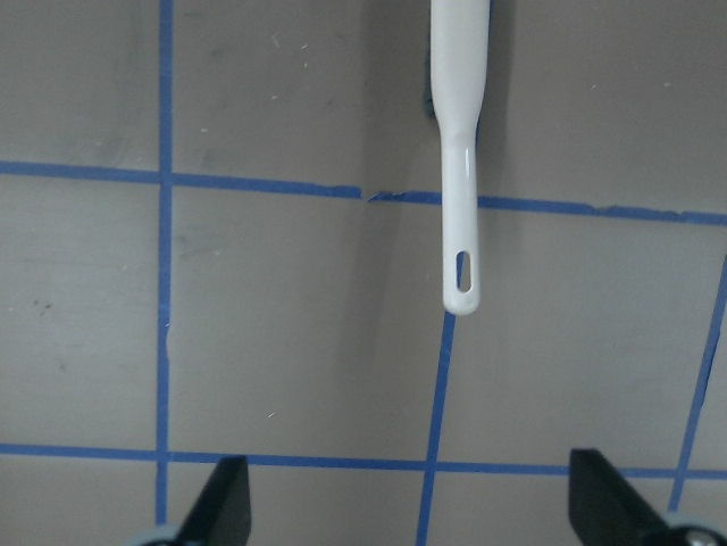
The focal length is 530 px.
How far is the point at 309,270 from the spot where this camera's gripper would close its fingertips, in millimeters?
286

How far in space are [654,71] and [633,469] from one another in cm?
35.3

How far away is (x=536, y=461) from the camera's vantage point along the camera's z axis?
0.48 metres

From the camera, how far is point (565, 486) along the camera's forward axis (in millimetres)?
493

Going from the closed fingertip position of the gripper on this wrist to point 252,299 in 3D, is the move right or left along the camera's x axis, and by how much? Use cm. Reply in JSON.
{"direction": "left", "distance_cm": 10.5}

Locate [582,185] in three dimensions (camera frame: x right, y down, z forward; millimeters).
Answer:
(177, -73, 431)

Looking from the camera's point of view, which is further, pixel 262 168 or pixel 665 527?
pixel 262 168

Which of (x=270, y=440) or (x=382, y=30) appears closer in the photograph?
(x=382, y=30)

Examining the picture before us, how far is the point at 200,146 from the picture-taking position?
1.336ft

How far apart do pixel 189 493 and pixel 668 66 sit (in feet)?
1.77

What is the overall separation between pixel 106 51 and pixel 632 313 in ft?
1.55

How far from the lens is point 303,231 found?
42.6 cm

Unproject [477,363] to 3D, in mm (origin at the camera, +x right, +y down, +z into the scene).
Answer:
(98, 77, 460)

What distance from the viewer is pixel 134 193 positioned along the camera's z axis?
1.353ft

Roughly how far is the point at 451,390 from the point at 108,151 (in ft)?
1.12

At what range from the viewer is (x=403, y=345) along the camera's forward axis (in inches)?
17.82

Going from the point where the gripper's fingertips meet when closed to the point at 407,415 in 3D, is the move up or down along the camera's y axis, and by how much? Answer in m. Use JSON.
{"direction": "down", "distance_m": 0.067}

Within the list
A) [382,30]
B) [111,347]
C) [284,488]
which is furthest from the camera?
[284,488]

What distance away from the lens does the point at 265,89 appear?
401 mm

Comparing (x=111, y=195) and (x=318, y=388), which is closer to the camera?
(x=111, y=195)

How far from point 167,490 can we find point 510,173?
405mm

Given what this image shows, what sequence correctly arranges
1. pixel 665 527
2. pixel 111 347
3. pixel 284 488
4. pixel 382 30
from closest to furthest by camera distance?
pixel 665 527 < pixel 382 30 < pixel 111 347 < pixel 284 488

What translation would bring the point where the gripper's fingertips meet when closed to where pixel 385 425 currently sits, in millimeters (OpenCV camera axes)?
(6, 76, 308)

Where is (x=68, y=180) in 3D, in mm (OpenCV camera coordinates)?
(-229, -73, 407)

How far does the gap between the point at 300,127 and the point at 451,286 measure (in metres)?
0.17

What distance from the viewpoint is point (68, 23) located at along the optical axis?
383 mm

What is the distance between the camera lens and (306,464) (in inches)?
18.61
